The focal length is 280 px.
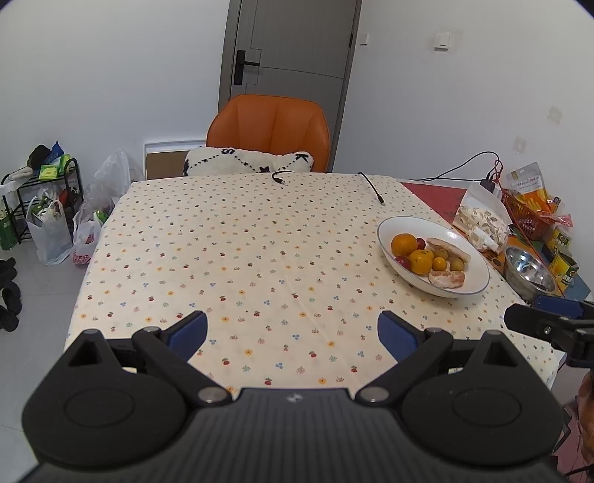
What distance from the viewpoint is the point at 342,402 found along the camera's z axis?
57mm

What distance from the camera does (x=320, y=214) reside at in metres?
0.526

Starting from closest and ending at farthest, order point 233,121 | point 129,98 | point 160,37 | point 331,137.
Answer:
point 233,121 < point 160,37 < point 129,98 < point 331,137

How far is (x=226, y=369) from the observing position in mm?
245

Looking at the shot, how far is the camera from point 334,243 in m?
0.450

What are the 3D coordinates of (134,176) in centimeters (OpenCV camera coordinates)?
(-97.0, -43.5, 143.9)

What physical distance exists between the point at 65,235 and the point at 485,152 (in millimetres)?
2199

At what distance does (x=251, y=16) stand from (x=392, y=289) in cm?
177.5

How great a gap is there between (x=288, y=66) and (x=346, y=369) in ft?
6.007

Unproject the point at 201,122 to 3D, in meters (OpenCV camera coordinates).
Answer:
(-0.604, -0.816, 1.582)

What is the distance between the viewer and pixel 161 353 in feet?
0.252

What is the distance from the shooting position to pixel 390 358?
277mm

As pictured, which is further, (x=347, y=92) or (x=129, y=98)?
(x=347, y=92)

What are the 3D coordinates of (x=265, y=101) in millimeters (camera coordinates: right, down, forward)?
(-118, -593, 1002)

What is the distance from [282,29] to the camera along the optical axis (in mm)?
1357

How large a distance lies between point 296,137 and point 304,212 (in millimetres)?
615

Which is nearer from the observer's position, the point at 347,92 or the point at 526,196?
the point at 526,196

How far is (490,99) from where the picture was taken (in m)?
0.774

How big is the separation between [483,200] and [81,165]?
2125 mm

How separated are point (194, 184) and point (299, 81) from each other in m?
1.457

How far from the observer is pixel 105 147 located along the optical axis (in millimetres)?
1417

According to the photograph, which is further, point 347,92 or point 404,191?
point 347,92

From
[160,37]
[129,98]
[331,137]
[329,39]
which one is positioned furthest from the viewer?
[331,137]
